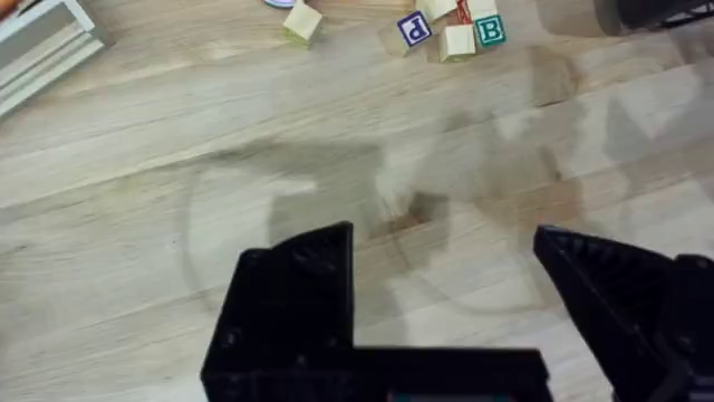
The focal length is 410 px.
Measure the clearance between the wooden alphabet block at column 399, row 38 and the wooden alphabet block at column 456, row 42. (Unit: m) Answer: About 0.013 meters
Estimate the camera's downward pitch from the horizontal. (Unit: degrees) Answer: About 83 deg
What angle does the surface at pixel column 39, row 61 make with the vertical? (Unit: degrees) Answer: About 89 deg
